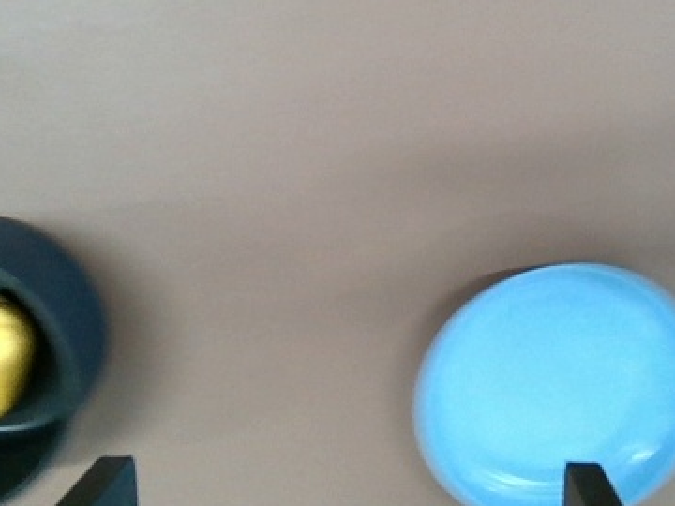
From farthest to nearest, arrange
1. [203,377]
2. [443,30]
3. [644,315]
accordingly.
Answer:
[203,377]
[644,315]
[443,30]

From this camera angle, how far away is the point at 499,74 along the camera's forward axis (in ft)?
1.496

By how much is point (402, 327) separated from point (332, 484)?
130 millimetres

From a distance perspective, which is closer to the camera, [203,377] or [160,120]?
[160,120]

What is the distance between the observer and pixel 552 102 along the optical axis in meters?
0.459

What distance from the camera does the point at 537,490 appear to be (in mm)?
523

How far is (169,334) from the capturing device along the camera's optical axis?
51.2 centimetres

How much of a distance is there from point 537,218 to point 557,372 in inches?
4.41

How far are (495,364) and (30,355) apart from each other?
31.1cm

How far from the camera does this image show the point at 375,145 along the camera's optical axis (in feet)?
1.547

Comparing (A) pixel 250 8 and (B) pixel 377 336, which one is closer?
(A) pixel 250 8

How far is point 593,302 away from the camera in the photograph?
489mm

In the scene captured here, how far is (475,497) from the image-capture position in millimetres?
519

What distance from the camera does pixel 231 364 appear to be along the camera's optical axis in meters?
0.516

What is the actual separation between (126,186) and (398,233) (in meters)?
0.181

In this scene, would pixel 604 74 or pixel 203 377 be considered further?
pixel 203 377

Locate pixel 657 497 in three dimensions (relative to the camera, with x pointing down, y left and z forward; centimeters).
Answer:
(18.3, -23.9, 53.1)

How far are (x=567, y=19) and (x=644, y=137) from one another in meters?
0.094

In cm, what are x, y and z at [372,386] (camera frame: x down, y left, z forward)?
(9.4, -2.5, 51.6)

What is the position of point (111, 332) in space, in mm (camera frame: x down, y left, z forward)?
(54, 153, 513)

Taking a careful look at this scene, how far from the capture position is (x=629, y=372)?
50.1cm

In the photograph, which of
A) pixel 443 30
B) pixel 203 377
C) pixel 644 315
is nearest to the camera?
pixel 443 30

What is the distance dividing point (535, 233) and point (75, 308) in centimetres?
29.7
